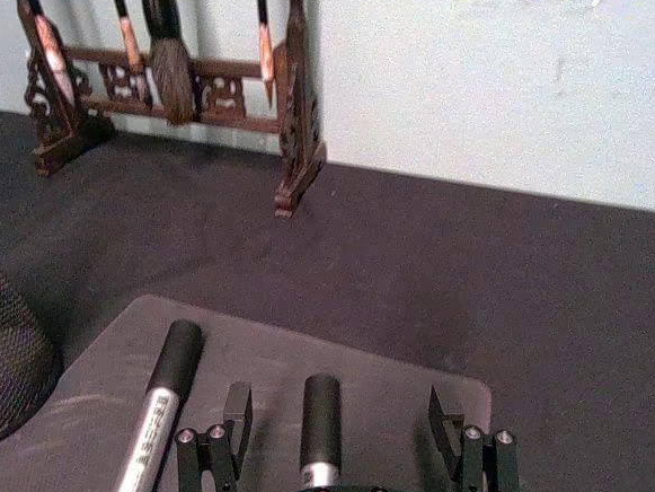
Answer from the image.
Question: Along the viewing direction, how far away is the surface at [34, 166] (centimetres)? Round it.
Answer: ~44 centimetres

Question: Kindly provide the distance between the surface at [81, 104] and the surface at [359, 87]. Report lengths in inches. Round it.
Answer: ~10 inches

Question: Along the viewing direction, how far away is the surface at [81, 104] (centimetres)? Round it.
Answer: ~42 centimetres

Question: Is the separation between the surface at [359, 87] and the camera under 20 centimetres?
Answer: no

